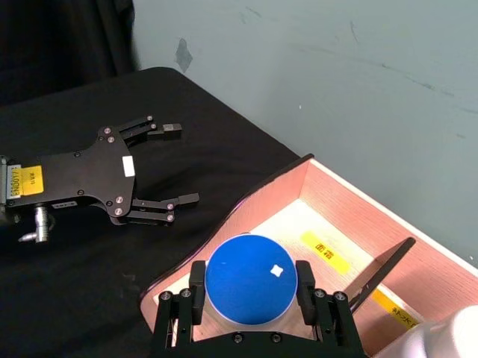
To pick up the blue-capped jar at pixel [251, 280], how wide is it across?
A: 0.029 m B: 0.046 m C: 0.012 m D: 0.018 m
B
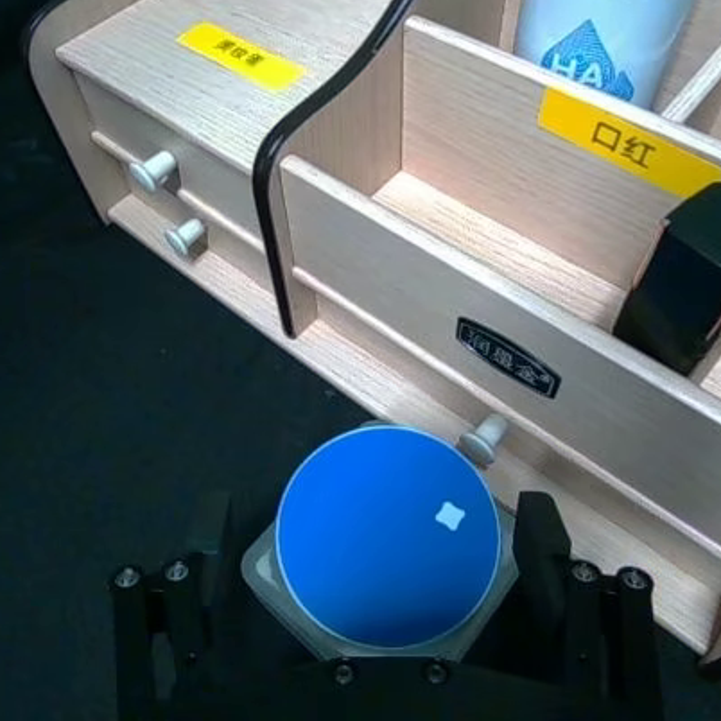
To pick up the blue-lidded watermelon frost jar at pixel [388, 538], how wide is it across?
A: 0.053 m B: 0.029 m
A
